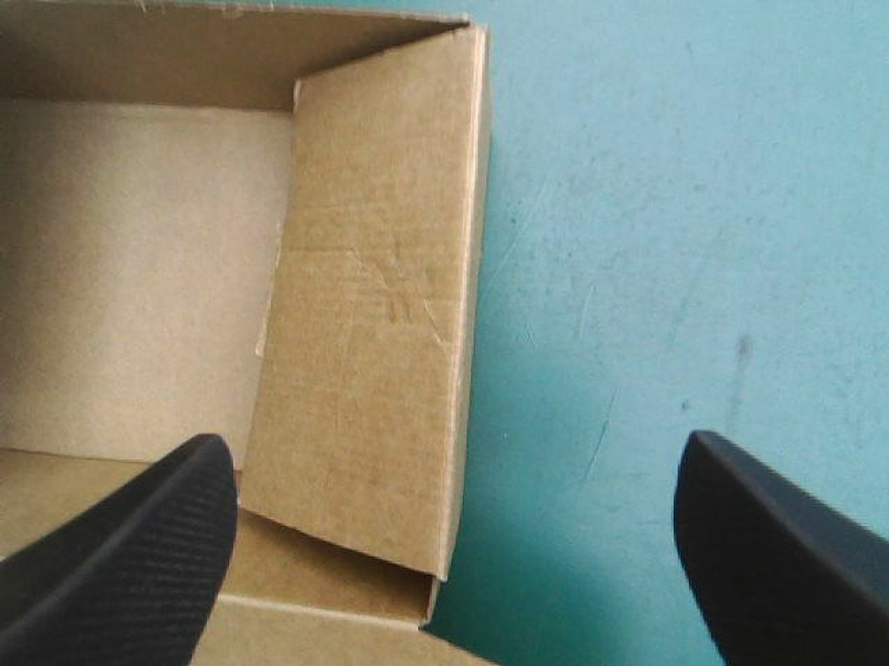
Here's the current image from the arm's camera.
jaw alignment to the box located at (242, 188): 100 mm to the left, 6 mm up
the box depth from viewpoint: 335 mm
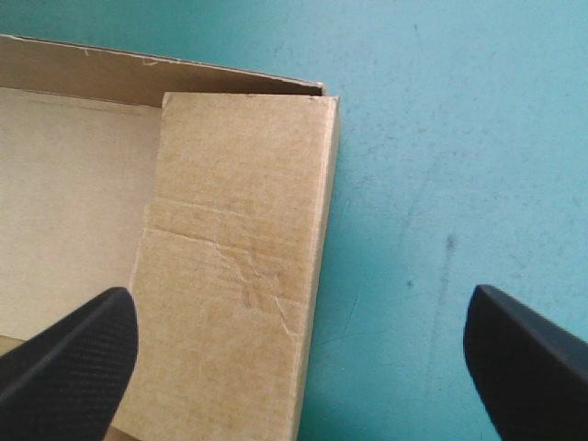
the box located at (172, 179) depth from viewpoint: 236 mm
